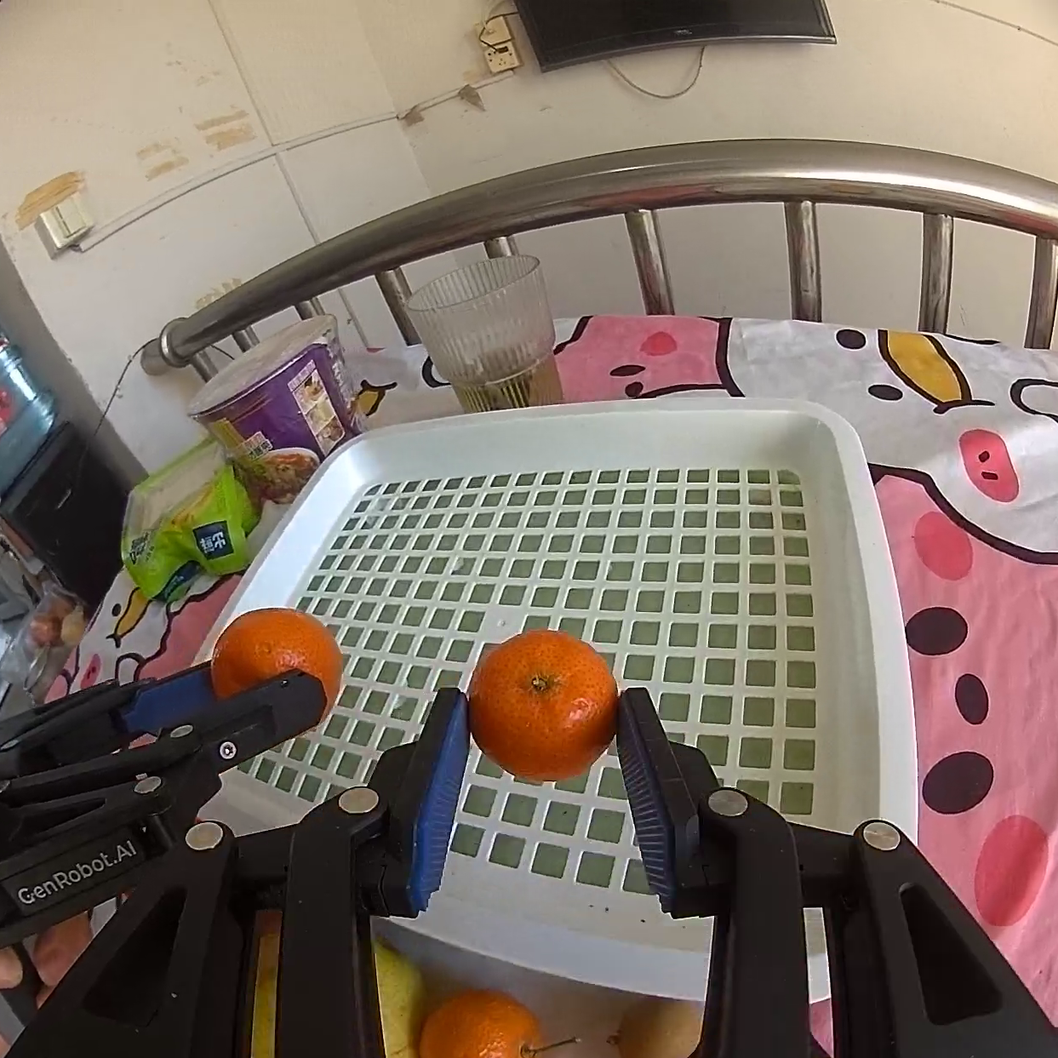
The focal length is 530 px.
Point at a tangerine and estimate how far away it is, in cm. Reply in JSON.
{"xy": [542, 697], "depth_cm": 11.3}
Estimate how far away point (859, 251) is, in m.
1.01
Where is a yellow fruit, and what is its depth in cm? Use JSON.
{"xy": [401, 985], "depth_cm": 11.5}
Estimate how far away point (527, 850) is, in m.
0.16
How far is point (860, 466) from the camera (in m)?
0.20
